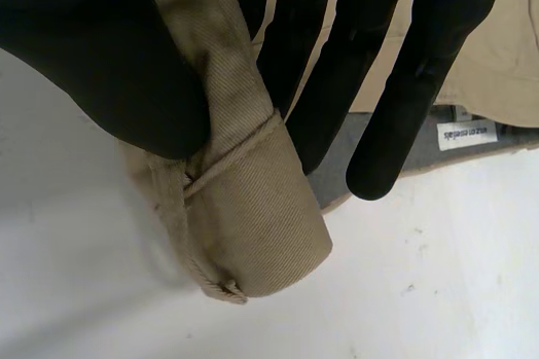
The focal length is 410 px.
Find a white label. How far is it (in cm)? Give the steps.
Location: (464, 134)
Endpoints: (466, 121), (469, 147)
Apparent size = √((469 − 466)² + (147 − 121)²) = 26 px
Actual size ≈ 1.8 cm
Depth = focal length × actual size ÷ apparent size = 410 × 1.8 ÷ 26 = 28.4 cm
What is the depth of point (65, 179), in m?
0.15
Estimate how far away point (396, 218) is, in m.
0.23
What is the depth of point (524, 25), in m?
0.32
